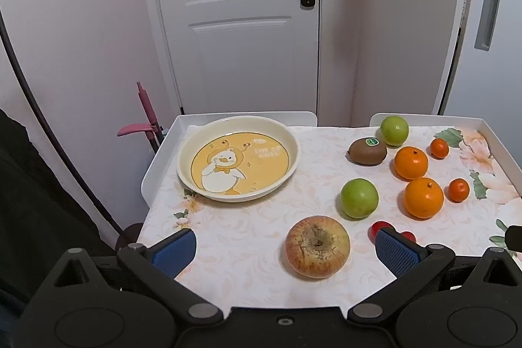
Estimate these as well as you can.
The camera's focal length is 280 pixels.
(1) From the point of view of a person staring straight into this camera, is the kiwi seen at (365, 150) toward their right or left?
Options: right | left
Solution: left
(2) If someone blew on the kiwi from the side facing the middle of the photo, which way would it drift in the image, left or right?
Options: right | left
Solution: right
